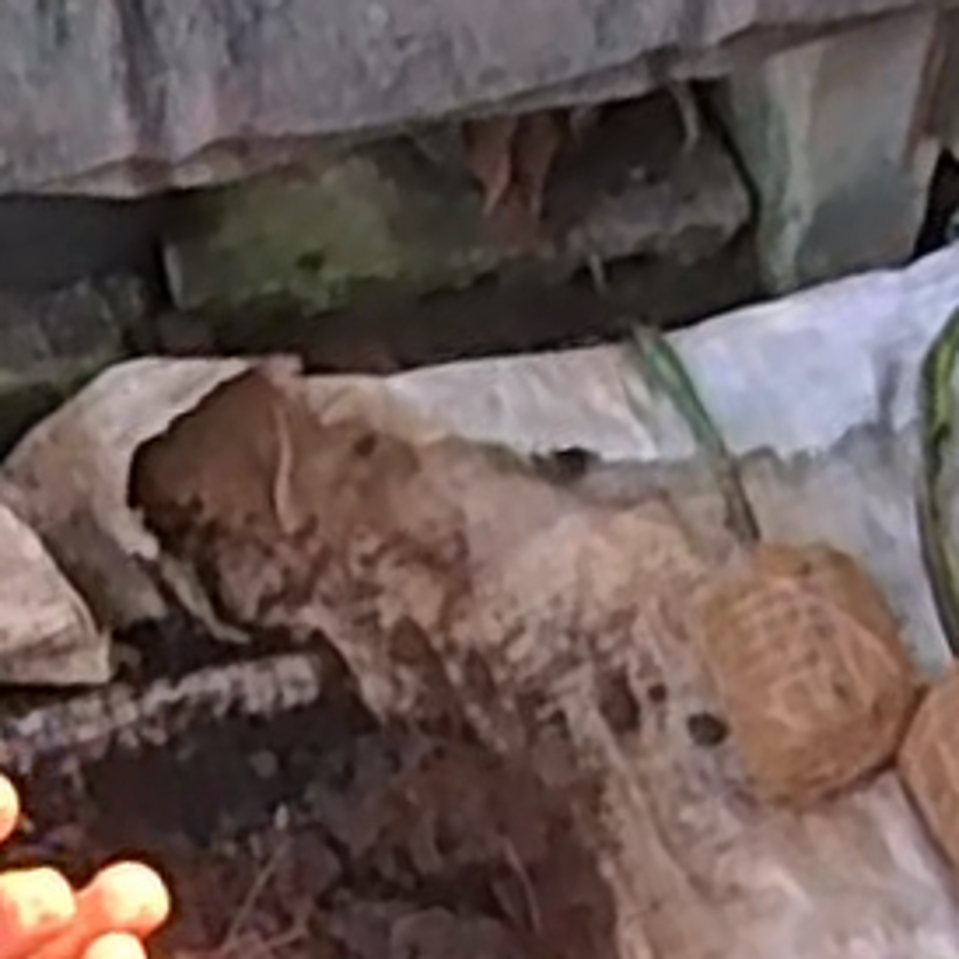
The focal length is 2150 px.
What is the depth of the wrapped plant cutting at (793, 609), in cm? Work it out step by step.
Opposite edges: (653, 329), (855, 788)
True size ~ 21.9 cm
Size in the image = sqrt((855 - 653)**2 + (788 - 329)**2) = 501 px
Depth = focal length * true size / size in the image = 2150 * 21.9 / 501 = 94.0 cm
